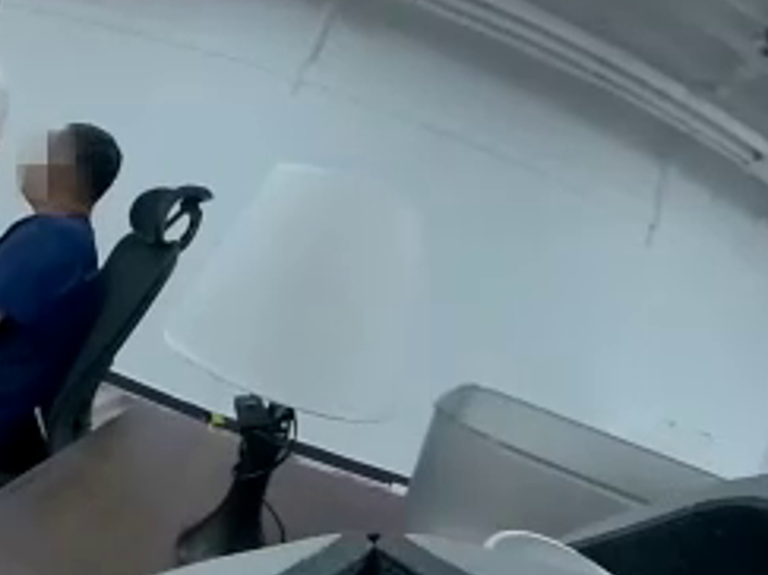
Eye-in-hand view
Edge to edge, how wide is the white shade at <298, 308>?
I'd put it at 0.157 metres.
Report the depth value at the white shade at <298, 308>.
That's 0.321 metres.
